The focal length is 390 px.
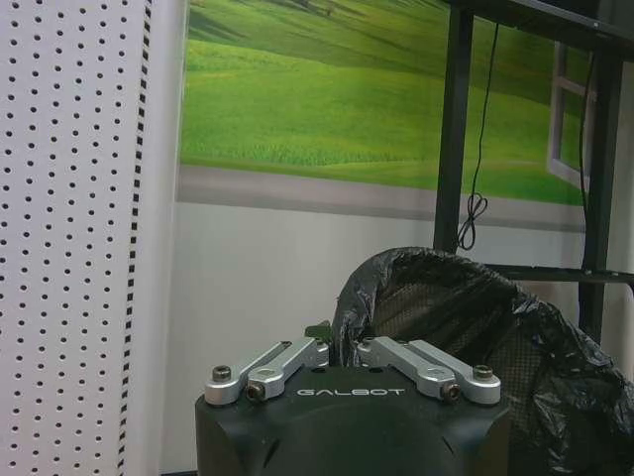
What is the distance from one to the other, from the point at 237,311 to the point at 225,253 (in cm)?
14.3

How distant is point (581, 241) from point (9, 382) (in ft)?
4.703

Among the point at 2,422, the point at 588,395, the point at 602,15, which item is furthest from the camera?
the point at 602,15

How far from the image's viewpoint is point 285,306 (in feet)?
3.158

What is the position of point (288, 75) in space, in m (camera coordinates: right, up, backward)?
(-0.072, 0.404, -0.940)

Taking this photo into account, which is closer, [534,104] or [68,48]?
[68,48]

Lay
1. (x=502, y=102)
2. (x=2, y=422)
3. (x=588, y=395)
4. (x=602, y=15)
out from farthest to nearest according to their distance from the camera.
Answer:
(x=502, y=102) > (x=602, y=15) > (x=2, y=422) > (x=588, y=395)

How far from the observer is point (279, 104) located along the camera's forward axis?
937 mm

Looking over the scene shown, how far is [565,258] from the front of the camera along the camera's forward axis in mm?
1217

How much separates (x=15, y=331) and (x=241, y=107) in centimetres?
69.6

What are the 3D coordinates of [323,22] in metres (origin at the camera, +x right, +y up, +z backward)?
(0.012, 0.547, -0.961)

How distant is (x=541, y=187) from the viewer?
3.852 feet

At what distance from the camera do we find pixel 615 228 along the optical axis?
1151mm

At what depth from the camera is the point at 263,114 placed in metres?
0.926

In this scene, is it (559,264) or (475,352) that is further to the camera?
(559,264)

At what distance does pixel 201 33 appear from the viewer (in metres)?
0.878

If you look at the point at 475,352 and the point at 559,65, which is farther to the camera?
the point at 559,65

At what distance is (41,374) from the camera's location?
35.4cm

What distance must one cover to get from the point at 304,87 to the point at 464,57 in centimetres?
38.7

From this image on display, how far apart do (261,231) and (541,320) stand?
724mm

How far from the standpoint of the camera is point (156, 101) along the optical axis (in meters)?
0.385

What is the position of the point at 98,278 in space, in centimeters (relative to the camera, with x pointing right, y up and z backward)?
(-20.9, -3.4, -36.7)

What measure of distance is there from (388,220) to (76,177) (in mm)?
789
